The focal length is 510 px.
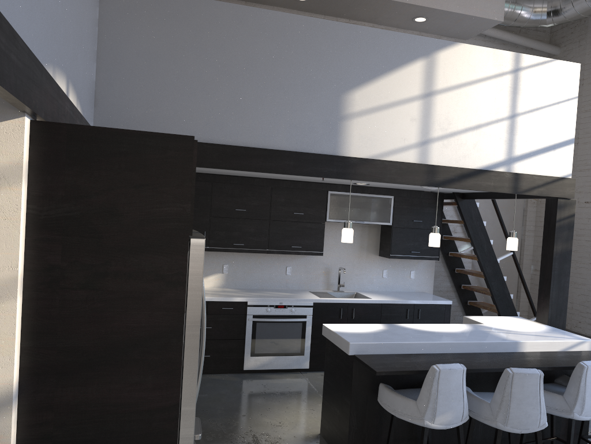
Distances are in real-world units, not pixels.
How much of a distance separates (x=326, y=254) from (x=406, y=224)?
3.67 ft

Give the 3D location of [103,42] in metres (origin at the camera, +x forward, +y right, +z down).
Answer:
(3.77, -1.41, -1.38)

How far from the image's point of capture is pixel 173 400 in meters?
2.13

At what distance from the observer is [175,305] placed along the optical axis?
2115 mm

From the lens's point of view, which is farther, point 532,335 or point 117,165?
point 532,335

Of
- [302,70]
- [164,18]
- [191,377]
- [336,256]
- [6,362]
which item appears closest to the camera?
[6,362]

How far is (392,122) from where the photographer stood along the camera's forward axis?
4.43 meters

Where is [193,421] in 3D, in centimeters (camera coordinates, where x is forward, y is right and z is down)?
(218, -43, 81)

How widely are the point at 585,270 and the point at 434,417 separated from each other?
16.2ft

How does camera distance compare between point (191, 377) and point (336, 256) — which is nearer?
point (191, 377)

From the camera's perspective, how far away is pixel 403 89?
4.44 m

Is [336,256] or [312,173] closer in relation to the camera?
[312,173]

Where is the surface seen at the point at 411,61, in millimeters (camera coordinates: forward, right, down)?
(4447, 1011, -1461)

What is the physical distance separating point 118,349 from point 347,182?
14.1ft

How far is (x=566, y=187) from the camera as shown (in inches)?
194

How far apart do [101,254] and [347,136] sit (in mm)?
2744

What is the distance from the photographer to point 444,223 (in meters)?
7.61

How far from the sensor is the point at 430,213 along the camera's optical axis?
6810mm

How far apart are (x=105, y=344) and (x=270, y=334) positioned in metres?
3.98

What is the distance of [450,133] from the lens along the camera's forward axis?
4.58m

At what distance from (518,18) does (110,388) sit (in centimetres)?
738

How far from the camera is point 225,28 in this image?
13.1 feet

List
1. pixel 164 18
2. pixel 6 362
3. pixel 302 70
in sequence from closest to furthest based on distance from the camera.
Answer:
pixel 6 362
pixel 164 18
pixel 302 70
